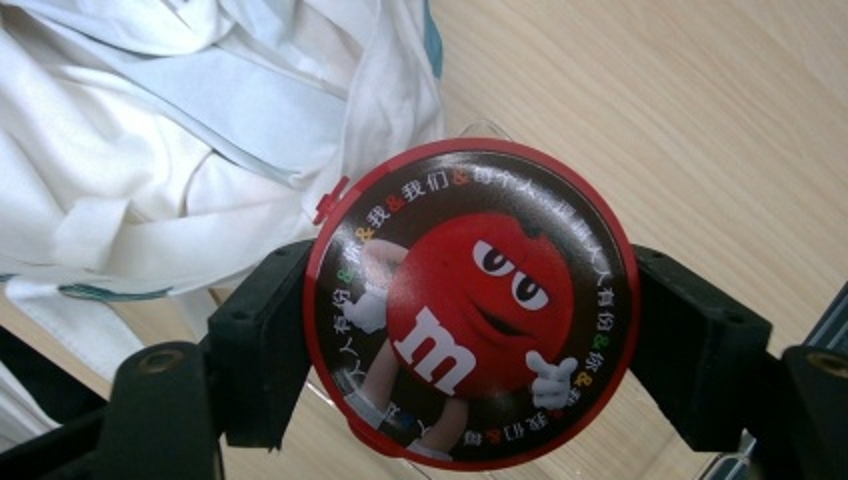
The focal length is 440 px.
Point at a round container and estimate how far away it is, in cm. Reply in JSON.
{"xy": [471, 301], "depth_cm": 7.6}
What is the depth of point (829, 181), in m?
0.319
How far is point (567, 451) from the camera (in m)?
0.301
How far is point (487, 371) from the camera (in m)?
0.077
